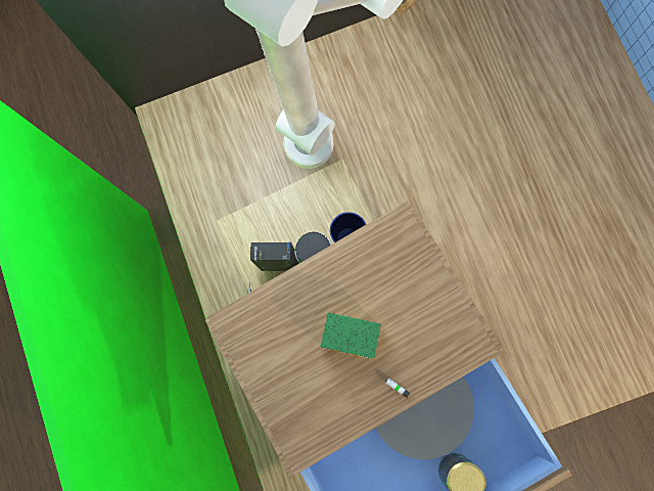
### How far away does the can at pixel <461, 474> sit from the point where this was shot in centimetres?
114.5 cm.

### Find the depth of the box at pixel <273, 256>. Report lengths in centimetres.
134.0 cm.

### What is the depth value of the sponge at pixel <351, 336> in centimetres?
113.1 cm.

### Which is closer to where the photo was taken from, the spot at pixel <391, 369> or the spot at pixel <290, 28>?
The spot at pixel <290, 28>.

